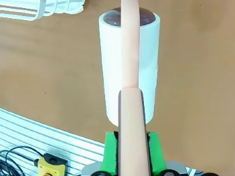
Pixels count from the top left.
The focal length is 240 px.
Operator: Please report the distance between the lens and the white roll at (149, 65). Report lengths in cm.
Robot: 23.0 centimeters
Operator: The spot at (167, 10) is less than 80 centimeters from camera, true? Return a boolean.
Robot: true
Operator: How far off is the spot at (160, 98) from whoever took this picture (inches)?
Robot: 17.7 inches
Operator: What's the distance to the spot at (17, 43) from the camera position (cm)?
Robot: 50.6 centimeters
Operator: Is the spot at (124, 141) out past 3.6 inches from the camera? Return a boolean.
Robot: true
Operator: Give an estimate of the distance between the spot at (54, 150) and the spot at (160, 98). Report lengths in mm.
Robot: 426 millimeters
